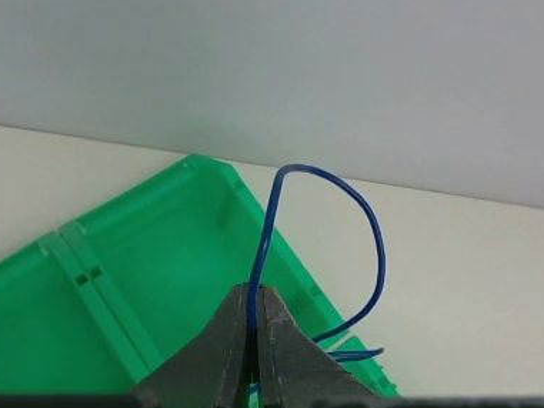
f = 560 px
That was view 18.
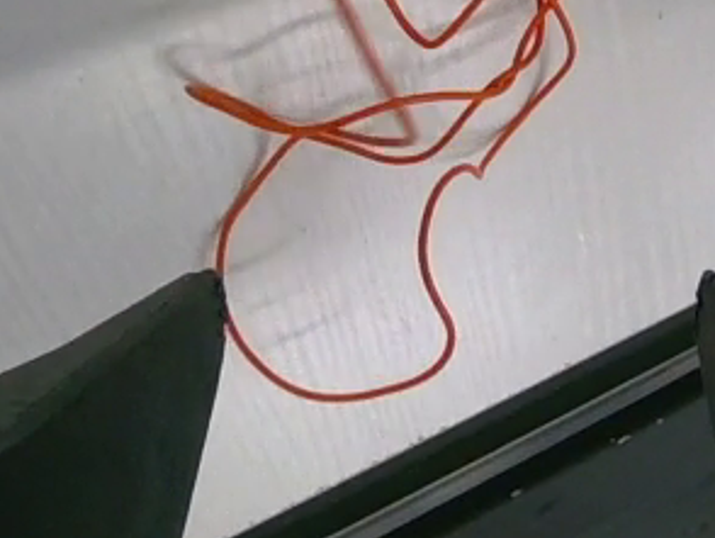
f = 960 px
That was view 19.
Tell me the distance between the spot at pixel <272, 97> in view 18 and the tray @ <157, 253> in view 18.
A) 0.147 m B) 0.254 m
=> A) 0.147 m
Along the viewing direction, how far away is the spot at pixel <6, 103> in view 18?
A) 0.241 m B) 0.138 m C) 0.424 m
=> C) 0.424 m
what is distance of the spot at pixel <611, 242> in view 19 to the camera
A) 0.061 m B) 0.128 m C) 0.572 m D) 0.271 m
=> D) 0.271 m
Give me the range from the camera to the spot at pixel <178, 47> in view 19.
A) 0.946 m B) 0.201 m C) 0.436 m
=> B) 0.201 m
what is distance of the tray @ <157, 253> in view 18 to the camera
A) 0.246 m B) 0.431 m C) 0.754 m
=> B) 0.431 m
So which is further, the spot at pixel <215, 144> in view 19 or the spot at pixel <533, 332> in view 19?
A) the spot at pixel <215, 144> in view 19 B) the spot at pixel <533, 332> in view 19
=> B) the spot at pixel <533, 332> in view 19
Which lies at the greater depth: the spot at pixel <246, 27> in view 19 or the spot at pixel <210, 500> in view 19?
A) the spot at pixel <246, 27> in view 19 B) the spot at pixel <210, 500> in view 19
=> B) the spot at pixel <210, 500> in view 19
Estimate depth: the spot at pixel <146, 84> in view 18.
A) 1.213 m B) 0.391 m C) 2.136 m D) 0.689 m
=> B) 0.391 m
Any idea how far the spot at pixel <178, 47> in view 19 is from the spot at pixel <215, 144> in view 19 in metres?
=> 0.024 m
